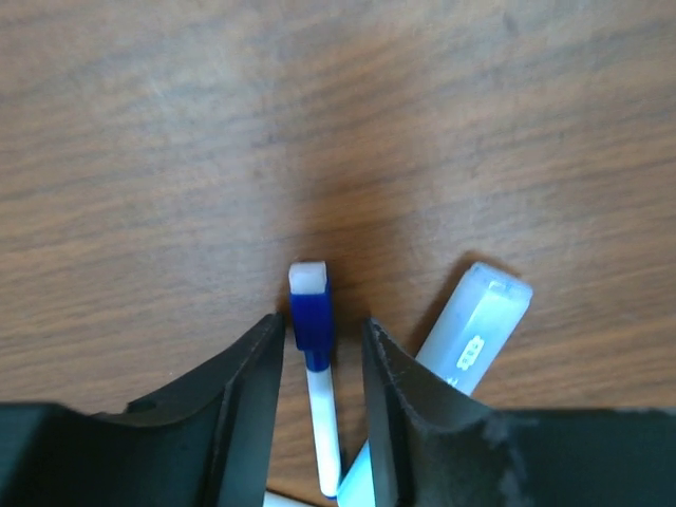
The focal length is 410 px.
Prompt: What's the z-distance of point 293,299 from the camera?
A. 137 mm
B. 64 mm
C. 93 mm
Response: A. 137 mm

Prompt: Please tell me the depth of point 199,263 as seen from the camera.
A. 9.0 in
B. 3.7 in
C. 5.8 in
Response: C. 5.8 in

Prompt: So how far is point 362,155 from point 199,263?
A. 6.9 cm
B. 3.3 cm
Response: A. 6.9 cm

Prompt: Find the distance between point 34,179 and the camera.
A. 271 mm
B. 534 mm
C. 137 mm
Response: C. 137 mm

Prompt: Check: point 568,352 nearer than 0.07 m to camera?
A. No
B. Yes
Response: A. No

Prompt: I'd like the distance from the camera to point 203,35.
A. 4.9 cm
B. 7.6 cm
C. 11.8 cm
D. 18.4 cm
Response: C. 11.8 cm

